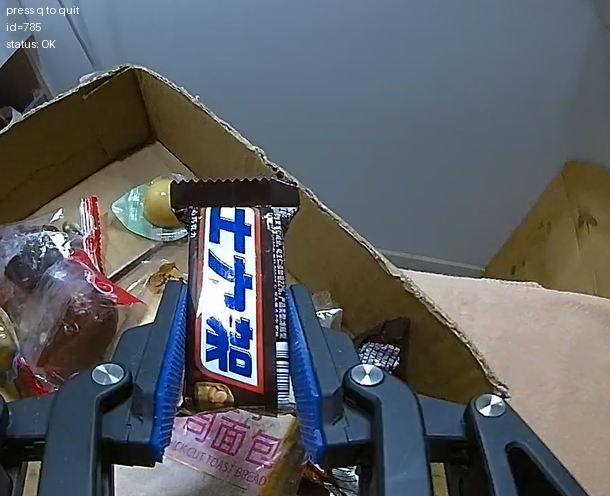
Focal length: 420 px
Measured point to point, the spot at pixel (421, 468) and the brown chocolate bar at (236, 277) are 7.2 centimetres apart.
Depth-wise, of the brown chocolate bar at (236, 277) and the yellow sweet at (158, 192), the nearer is the brown chocolate bar.
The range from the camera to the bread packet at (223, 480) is 13.1 centimetres.
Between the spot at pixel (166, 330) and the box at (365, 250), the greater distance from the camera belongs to the box at (365, 250).
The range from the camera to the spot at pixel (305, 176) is 76.5 centimetres.
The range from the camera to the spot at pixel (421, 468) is 6.0 centimetres.
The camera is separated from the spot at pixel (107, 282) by 16.9 centimetres.
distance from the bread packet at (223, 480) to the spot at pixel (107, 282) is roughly 9.8 centimetres
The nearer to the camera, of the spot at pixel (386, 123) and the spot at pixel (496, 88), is the spot at pixel (496, 88).
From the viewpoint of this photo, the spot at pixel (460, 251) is 89.2 centimetres away.
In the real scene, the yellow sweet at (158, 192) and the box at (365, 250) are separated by 11.6 centimetres, point to point.
